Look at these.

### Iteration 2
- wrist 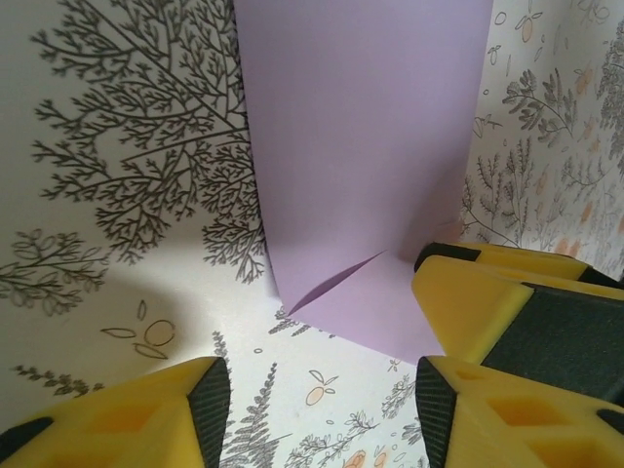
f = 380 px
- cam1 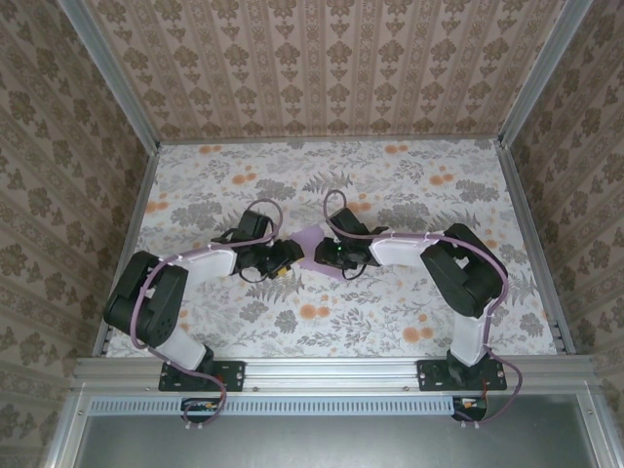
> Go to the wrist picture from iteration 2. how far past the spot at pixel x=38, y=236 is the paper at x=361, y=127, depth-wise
Approximately 4.6 cm

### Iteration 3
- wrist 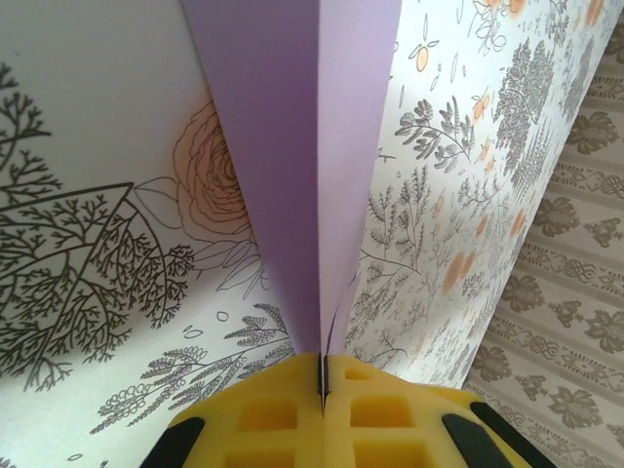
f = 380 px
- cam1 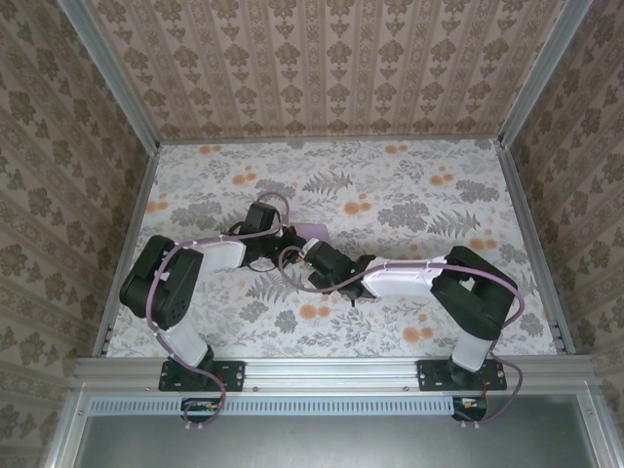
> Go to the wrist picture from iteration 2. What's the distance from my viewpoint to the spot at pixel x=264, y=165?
Approximately 9.9 cm
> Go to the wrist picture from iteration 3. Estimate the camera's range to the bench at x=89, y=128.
Approximately 7.0 cm
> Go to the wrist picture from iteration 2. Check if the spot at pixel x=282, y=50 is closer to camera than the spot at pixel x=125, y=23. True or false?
False
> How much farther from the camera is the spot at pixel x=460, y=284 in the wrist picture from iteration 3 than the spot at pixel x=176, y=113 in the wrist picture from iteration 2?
27.7 cm
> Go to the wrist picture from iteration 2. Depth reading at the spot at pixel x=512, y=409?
Approximately 7.2 cm
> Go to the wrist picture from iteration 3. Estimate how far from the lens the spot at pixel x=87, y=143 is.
Approximately 7.1 cm
